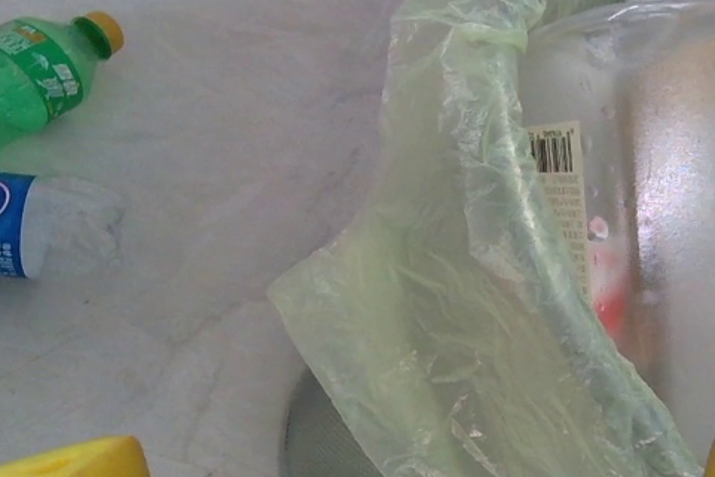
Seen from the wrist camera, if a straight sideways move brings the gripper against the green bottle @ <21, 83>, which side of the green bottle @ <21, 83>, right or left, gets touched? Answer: right
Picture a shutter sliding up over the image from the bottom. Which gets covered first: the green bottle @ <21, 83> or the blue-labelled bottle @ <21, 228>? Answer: the blue-labelled bottle
